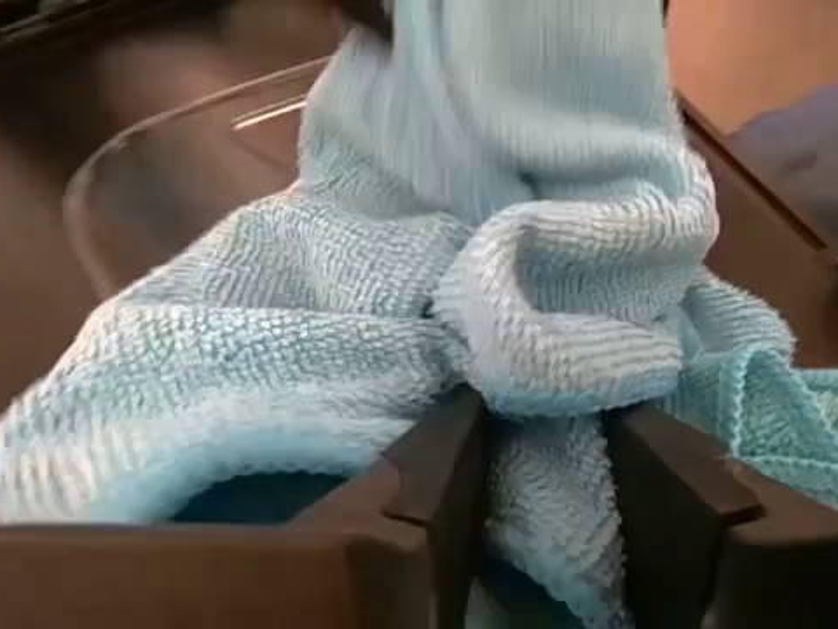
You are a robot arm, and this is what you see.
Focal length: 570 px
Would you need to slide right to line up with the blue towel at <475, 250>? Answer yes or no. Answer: No.
